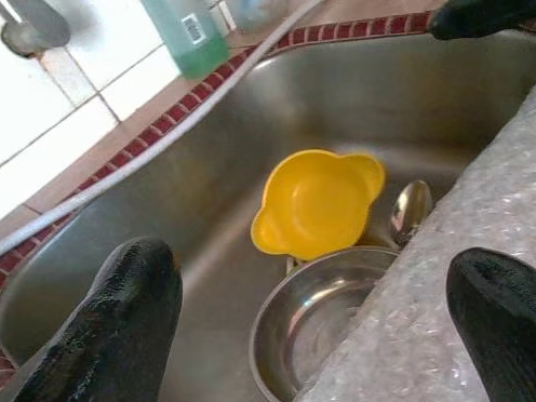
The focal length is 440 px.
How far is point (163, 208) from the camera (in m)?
0.44
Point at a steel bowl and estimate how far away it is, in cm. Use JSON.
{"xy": [303, 319], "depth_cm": 39.4}
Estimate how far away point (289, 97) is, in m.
0.49
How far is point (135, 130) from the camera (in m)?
0.45
